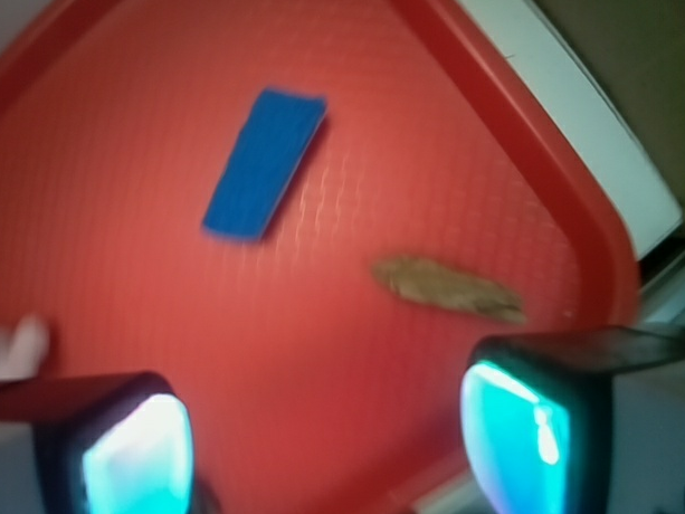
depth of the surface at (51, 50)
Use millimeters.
180 mm.
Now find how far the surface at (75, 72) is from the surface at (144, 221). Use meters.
0.095 m.
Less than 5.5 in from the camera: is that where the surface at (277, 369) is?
No.
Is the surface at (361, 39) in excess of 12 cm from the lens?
Yes.
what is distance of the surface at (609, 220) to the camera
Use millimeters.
159 mm.
